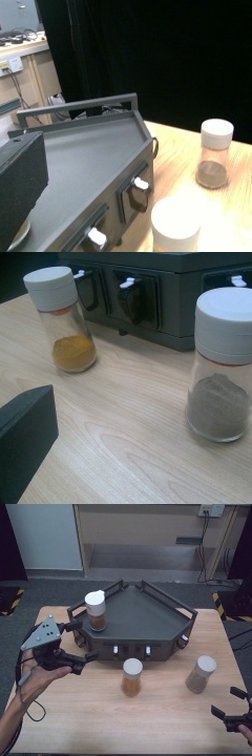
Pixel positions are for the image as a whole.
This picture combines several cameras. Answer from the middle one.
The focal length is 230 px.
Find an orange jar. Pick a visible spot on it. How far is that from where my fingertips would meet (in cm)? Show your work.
Where the fingertips would meet: at (160, 391), depth ≈ 11.2 cm
Orange jar: at (62, 318), depth ≈ 29.3 cm
Forward = object depth - fingertip depth = 29.3 - 11.2 = 18.1 cm
Right of the fingertips ≈ -11.1 cm
Down from the fingertips ≈ -8.3 cm
Straight-line distance = sqrt(forward^2 + right^2 + down^2) = sqrt(18.1^2 + (-11.1)^2 + (-8.3)^2) = 22.8 cm
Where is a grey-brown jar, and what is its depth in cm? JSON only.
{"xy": [230, 365], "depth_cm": 17.0}
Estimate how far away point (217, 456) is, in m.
0.221
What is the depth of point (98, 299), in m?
0.403
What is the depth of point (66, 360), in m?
0.326
